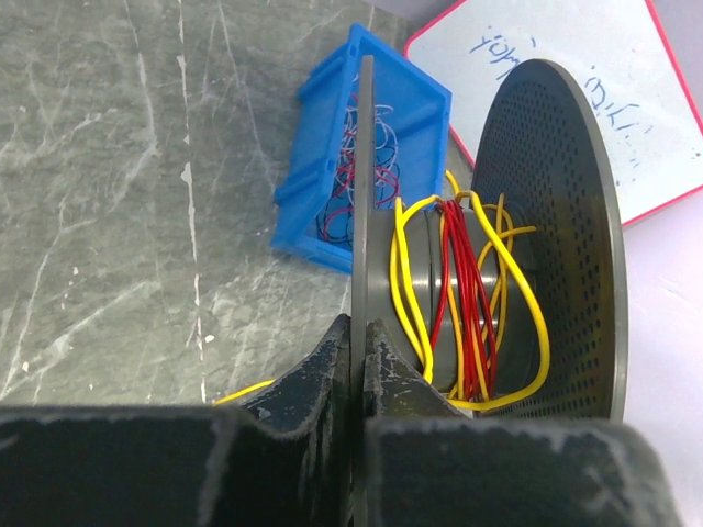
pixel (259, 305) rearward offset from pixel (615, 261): 39 cm.
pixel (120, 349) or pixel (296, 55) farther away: Pixel (296, 55).
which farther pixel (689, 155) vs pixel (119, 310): Pixel (689, 155).
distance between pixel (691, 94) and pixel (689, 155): 11 cm.
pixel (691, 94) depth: 68 cm.
